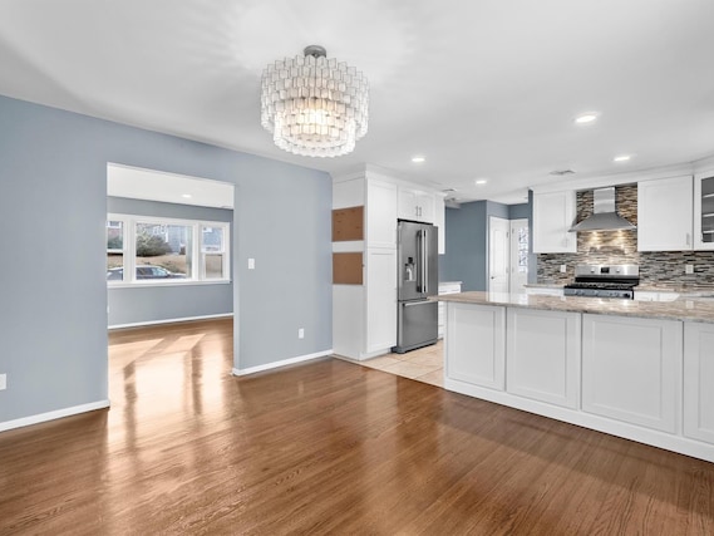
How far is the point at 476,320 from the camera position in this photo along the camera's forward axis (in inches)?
139

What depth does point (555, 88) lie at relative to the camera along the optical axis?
268 cm

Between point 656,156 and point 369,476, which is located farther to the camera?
point 656,156

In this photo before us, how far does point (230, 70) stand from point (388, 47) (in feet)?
3.36

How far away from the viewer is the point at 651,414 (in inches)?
103

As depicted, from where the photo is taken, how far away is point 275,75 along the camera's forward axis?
6.82 feet

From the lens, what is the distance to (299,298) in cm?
476

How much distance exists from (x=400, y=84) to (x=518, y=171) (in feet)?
9.87

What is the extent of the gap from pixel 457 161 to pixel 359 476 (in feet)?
11.8

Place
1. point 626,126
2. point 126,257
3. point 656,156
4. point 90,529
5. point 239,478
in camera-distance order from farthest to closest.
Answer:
point 126,257 > point 656,156 > point 626,126 > point 239,478 > point 90,529

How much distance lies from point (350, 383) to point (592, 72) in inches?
129

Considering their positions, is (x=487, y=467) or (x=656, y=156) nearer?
(x=487, y=467)

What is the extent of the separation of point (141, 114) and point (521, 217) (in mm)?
7169

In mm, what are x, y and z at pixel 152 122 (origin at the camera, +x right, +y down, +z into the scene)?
(-1786, -1270, 3327)

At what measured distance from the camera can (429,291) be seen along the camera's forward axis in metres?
5.54

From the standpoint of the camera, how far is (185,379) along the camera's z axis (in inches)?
161

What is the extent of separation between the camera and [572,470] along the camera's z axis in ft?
7.58

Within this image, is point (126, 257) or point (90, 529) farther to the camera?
point (126, 257)

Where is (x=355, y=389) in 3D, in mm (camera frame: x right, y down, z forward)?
(-13, 1198, 3754)

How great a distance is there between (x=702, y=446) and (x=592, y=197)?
12.6 ft

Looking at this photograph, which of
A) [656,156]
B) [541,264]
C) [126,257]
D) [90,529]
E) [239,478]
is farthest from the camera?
[126,257]

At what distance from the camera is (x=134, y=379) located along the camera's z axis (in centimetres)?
407

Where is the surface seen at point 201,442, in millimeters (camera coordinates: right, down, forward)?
(-1086, 1218, 2660)
